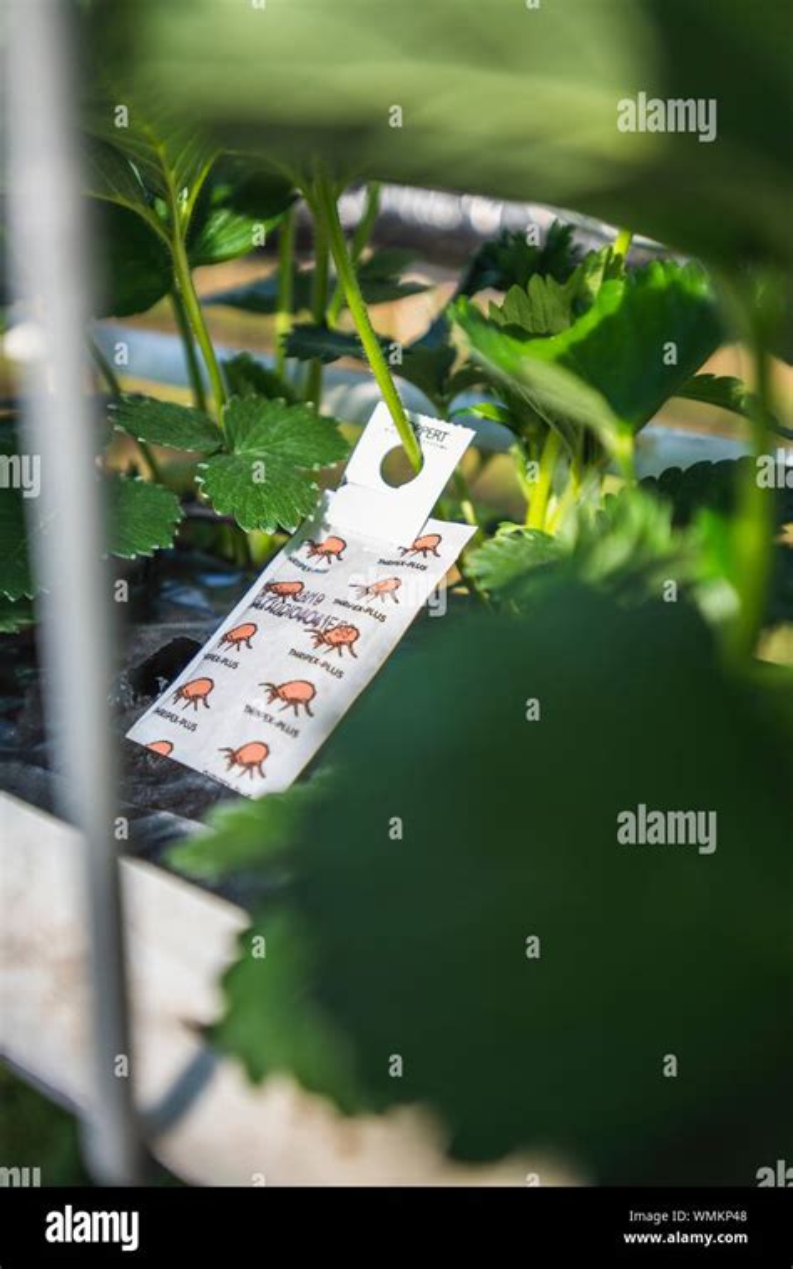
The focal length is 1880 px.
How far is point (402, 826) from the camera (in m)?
0.34
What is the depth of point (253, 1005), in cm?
35.2
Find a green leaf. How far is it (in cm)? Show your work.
Pixel: (303, 280)
Edge pixels: (204, 303), (424, 283)
Apparent span = √((424 − 204)² + (303 − 283)²) = 221 px
True span ≈ 7.7 cm
Distance from the camera = focal length × true span / apparent span = 1880 × 7.7 / 221 = 65.5 cm
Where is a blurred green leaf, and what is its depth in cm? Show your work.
Pixel: (541, 383)
Edge pixels: (454, 313), (623, 447)
Apparent span = √((623 − 454)² + (447 − 313)²) = 216 px
True span ≈ 4.8 cm
Distance from the camera = focal length × true span / apparent span = 1880 × 4.8 / 216 = 41.8 cm
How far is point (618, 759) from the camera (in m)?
0.35
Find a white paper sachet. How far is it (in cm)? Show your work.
Pixel: (313, 624)
Edge pixels: (199, 768), (464, 430)
Apparent span = √((464 − 199)² + (768 − 430)²) = 429 px
True span ≈ 11.4 cm
Distance from the camera = focal length × true span / apparent span = 1880 × 11.4 / 429 = 50.0 cm
